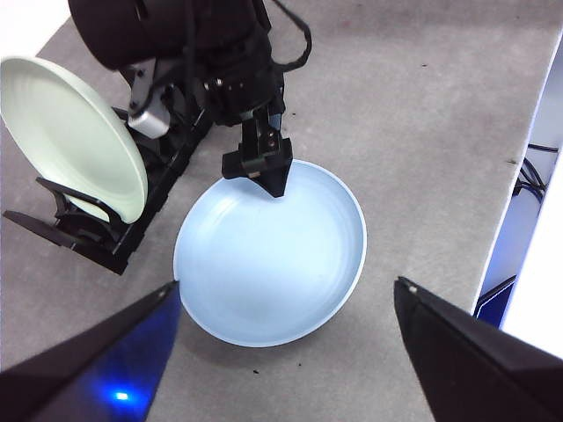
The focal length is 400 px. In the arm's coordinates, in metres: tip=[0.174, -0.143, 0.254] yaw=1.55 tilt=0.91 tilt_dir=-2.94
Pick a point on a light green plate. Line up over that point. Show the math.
Light green plate: at (71, 132)
Spot straight below the gripper: (372, 383)
Gap right in the picture ≈ -0.287 m
Gap up in the picture ≈ 0.255 m
Picture right, in the arm's axes = (cos(yaw), sin(yaw)) = (cos(1.55), sin(1.55)) = (0.021, 1.000)
Picture up, in the arm's axes = (-sin(yaw), cos(yaw)) = (-1.000, 0.021)
Move = gap right · picture right + gap up · picture up = -0.287 · (0.021, 1.000) + 0.255 · (-1.000, 0.021) = (-0.261, -0.282) m
Target = tip + move = (0.174, -0.143) + (-0.261, -0.282) = (-0.087, -0.425) m
Distance to move = √((-0.261)² + (-0.282)²) = 0.384 m
Lined up before moving (within 0.02 m)? 0.384 ≥ 0.02, so no
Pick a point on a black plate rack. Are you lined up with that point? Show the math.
Black plate rack: at (88, 247)
Spot straight below the gripper: (372, 383)
Gap right in the picture ≈ -0.265 m
Gap up in the picture ≈ 0.132 m
Picture right, in the arm's axes = (cos(yaw), sin(yaw)) = (cos(1.55), sin(1.55)) = (0.021, 1.000)
Picture up, in the arm's axes = (-sin(yaw), cos(yaw)) = (-1.000, 0.021)
Move = gap right · picture right + gap up · picture up = -0.265 · (0.021, 1.000) + 0.132 · (-1.000, 0.021) = (-0.138, -0.262) m
Target = tip + move = (0.174, -0.143) + (-0.138, -0.262) = (0.036, -0.405) m
Distance to move = √((-0.138)² + (-0.262)²) = 0.296 m
Lined up (within 0.02 m)? 0.296 ≥ 0.02, so no
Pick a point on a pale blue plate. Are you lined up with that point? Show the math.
Pale blue plate: at (274, 254)
Spot straight below the gripper: (372, 383)
Gap right in the picture ≈ -0.085 m
Gap up in the picture ≈ 0.124 m
Picture right, in the arm's axes = (cos(yaw), sin(yaw)) = (cos(1.55), sin(1.55)) = (0.021, 1.000)
Picture up, in the arm's axes = (-sin(yaw), cos(yaw)) = (-1.000, 0.021)
Move = gap right · picture right + gap up · picture up = -0.085 · (0.021, 1.000) + 0.124 · (-1.000, 0.021) = (-0.126, -0.082) m
Target = tip + move = (0.174, -0.143) + (-0.126, -0.082) = (0.048, -0.225) m
Distance to move = √((-0.126)² + (-0.082)²) = 0.150 m
Lined up (within 0.02 m)? 0.150 ≥ 0.02, so no
